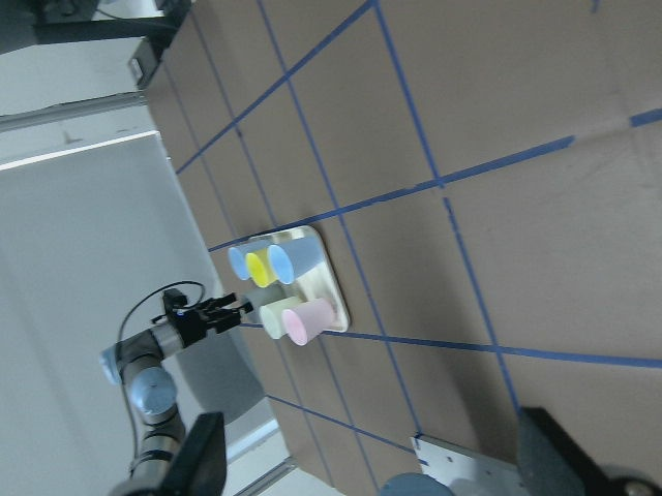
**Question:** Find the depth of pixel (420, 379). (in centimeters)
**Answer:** Roughly 80.7 centimeters.

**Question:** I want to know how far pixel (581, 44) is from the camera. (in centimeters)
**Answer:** Approximately 43.0 centimeters.

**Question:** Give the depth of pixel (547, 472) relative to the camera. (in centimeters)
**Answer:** Its depth is about 12.4 centimeters.

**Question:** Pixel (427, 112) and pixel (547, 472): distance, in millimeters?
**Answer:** approx 526 millimeters

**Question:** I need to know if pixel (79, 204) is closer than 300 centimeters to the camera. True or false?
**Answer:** True.

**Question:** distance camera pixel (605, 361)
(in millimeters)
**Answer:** That's 525 millimeters.

